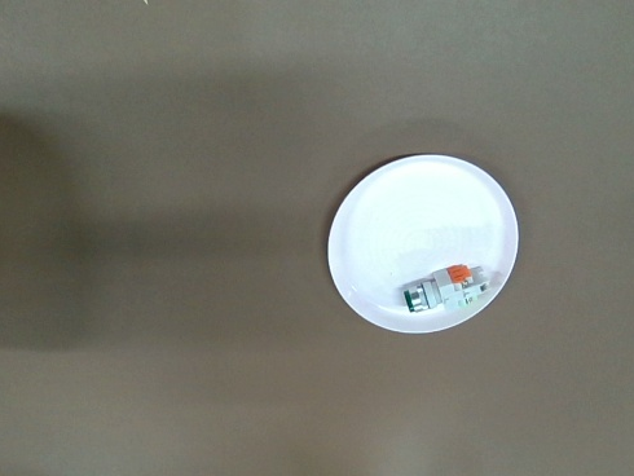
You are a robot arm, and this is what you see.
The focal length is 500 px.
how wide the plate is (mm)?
186 mm
